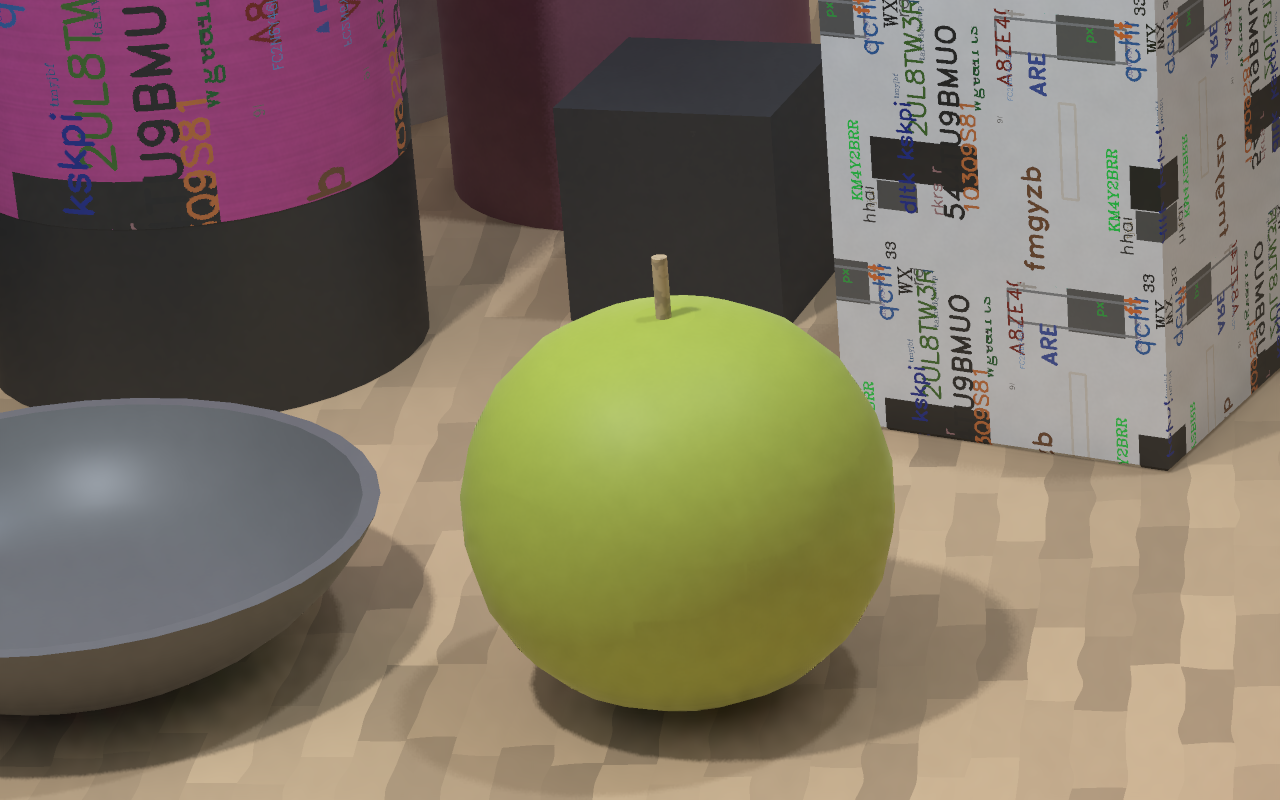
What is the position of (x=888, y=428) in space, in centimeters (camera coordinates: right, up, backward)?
(4.6, -0.5, -83.1)

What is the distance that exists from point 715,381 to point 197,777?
0.106 metres

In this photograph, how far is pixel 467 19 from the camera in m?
0.940

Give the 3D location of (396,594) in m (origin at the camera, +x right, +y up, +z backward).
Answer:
(-0.042, -0.034, -0.779)

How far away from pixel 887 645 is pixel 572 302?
168mm

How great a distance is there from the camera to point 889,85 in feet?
2.634

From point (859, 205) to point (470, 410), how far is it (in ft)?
0.296

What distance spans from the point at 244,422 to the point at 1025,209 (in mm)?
144

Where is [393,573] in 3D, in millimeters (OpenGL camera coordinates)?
(-43, -30, -788)

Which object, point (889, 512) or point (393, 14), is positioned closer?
point (889, 512)

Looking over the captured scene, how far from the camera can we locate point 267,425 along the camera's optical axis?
79.5 centimetres

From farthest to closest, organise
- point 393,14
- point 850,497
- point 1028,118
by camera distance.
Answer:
point 393,14 → point 1028,118 → point 850,497

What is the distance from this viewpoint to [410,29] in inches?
39.67

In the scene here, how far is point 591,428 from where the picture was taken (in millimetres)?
697

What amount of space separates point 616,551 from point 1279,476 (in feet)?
0.516

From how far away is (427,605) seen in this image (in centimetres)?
77.4

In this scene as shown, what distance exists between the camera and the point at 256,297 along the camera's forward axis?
852 mm

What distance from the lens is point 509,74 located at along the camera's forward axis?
93.6 centimetres

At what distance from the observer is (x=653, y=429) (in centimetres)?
69.4

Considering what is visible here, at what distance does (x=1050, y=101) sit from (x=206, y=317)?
0.559ft

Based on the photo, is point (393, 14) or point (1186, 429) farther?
point (393, 14)

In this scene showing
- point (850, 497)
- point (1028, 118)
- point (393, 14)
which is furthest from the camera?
point (393, 14)

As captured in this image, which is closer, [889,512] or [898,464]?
[889,512]
